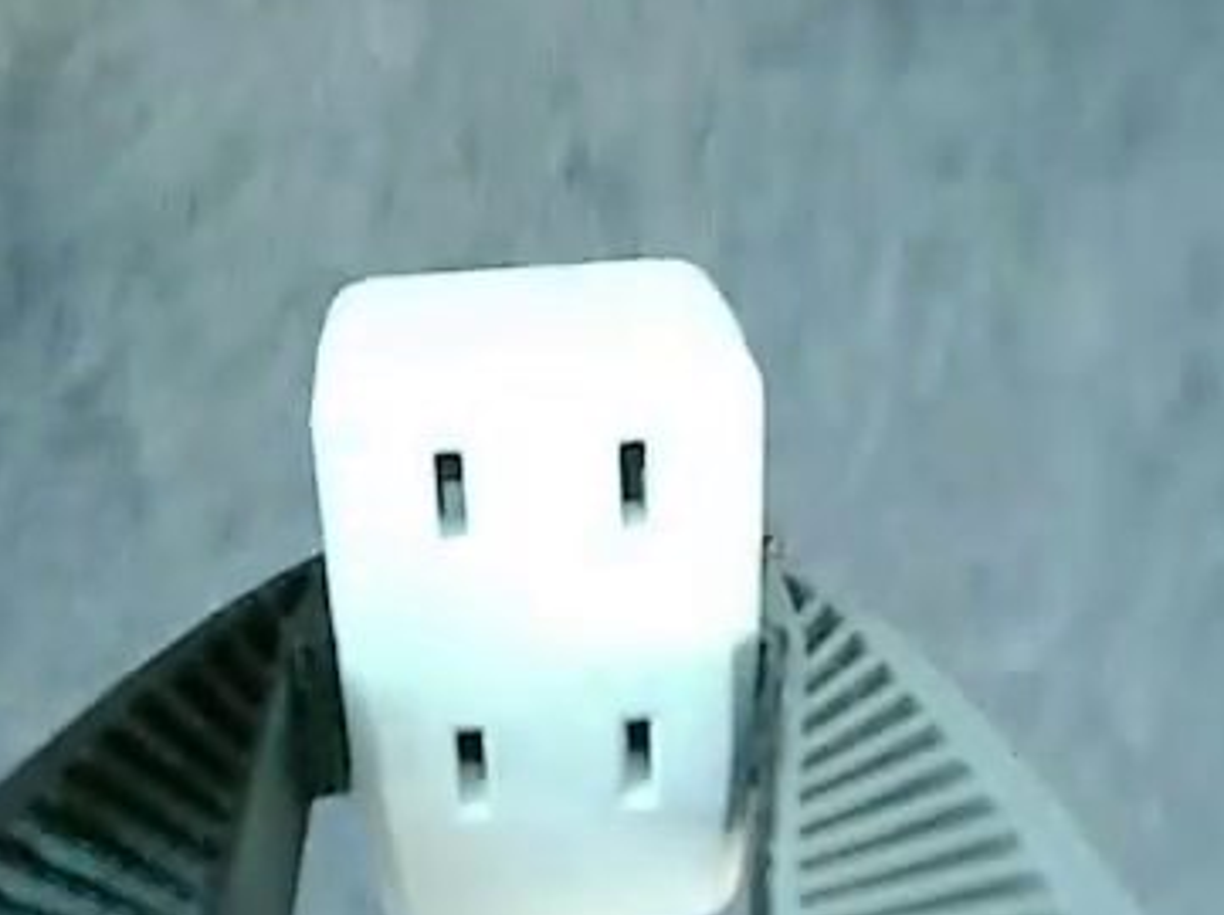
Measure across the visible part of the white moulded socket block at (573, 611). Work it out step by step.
True size ≈ 3.2 cm
Opposite edges: (333, 611), (757, 611)
Size in the image = 757 − 333 = 424 px
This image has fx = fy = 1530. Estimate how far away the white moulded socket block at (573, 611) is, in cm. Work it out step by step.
Distance from the camera = focal length × true size / size in the image = 1530 × 3.2 / 424 = 11.5 cm
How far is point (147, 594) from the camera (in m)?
0.257
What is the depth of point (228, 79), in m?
0.234
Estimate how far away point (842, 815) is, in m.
0.098
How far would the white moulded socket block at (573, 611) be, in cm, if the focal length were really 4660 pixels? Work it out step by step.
Distance from the camera = focal length × true size / size in the image = 4660 × 3.2 / 424 = 35.2 cm
